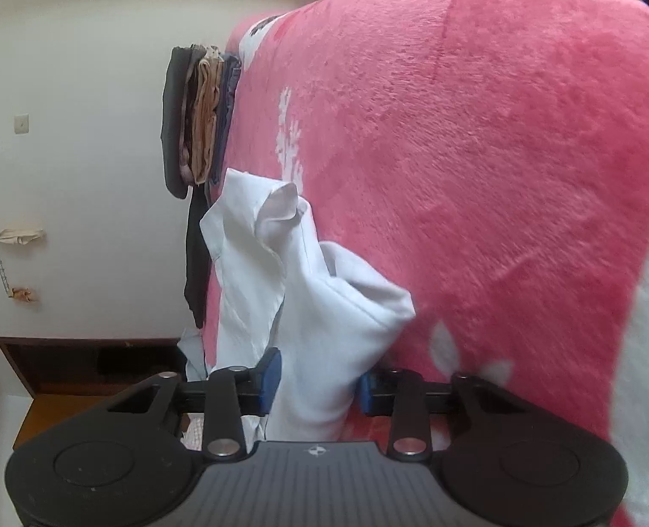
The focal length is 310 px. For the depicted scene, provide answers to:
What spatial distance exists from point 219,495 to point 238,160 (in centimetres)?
37.2

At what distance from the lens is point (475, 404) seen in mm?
64

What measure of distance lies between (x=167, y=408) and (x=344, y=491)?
0.047m

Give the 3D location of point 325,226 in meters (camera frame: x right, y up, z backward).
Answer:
(0.001, 0.017, -0.146)

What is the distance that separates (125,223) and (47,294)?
2.366ft

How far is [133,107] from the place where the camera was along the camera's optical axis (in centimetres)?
104.0

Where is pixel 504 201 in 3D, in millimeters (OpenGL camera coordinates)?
(46, 16, -71)

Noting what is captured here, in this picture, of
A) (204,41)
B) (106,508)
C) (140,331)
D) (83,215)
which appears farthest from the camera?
(140,331)

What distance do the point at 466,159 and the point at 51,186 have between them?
1.641m

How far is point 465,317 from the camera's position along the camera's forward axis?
3.23 inches

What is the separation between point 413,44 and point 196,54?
0.423m

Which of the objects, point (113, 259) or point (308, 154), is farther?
point (113, 259)

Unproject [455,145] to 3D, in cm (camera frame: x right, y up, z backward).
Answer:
(3.9, 3.5, -8.4)

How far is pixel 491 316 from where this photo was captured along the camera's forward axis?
0.074 m

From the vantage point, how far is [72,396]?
1809 millimetres

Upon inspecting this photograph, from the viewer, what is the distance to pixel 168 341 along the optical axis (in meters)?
1.912

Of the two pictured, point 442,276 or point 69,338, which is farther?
point 69,338

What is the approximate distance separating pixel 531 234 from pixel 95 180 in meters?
1.575

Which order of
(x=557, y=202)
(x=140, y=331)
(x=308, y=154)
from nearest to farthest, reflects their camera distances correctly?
(x=557, y=202) → (x=308, y=154) → (x=140, y=331)

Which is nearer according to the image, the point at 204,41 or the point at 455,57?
the point at 455,57

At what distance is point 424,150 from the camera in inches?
3.75

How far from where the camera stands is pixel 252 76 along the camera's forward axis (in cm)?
31.2

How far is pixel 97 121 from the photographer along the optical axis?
99.1 cm
